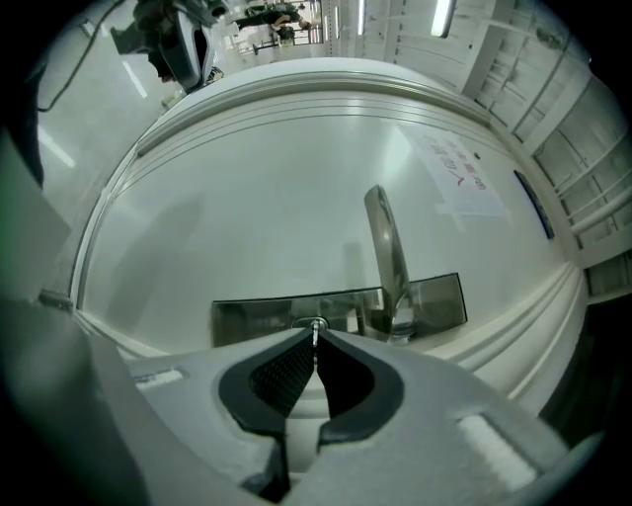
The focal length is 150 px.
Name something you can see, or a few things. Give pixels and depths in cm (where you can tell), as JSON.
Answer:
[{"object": "key", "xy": [314, 327]}, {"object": "lever handle", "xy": [386, 247], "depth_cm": 11.5}, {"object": "metal lock plate", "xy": [247, 317], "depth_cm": 14.8}]

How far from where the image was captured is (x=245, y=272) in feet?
0.570

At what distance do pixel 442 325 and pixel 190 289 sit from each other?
1.081 feet

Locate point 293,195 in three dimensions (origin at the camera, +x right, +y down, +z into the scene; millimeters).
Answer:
(-35, -86, 214)

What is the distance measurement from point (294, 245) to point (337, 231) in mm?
57

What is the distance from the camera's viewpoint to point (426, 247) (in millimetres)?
175

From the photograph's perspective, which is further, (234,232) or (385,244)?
(234,232)

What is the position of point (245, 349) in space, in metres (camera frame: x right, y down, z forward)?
(-0.039, 0.052, 0.068)

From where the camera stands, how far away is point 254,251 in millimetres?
183

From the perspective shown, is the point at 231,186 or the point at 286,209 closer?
the point at 286,209

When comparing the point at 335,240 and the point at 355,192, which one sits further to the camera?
the point at 355,192

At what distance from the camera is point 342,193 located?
211mm

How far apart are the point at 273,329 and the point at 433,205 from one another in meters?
0.287

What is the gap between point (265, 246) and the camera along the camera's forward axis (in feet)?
0.608

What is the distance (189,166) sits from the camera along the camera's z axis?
282 mm

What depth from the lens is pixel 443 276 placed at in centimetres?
16.0

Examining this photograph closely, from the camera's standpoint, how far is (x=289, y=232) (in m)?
0.191

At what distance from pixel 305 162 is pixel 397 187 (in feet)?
0.532
